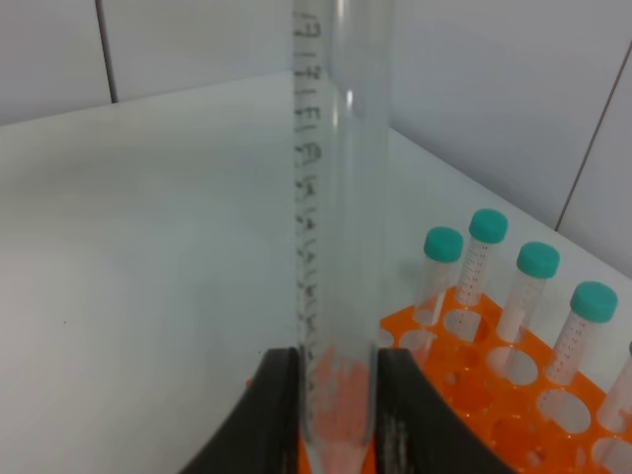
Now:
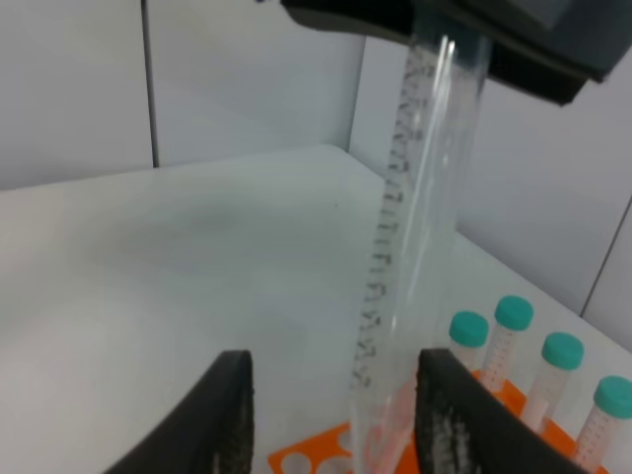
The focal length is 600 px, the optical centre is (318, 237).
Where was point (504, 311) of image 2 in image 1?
[478, 225]
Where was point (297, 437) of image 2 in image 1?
hidden
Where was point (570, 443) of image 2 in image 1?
[547, 352]
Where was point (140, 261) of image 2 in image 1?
[104, 200]
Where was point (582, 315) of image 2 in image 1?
[557, 228]
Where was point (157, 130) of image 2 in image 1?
[110, 61]
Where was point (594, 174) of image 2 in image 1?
[567, 79]
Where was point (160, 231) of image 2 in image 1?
[123, 168]
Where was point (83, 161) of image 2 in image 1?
[34, 99]
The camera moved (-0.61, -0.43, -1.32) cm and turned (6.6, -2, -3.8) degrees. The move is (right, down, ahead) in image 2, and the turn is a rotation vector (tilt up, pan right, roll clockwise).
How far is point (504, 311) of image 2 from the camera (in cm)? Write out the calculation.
Same point in image 1: (478, 225)
Lens distortion: small
With the camera's turn undone = (478, 225) rotated by (-6.6, 2, 3.8) degrees = (500, 306)
Shift in y = 306 − 311 = -5 px, too small to triangulate
Depth ≈ 36.2 cm
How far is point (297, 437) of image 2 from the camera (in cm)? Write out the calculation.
Same point in image 1: hidden, so can't triangulate
Depth ≈ 41.1 cm
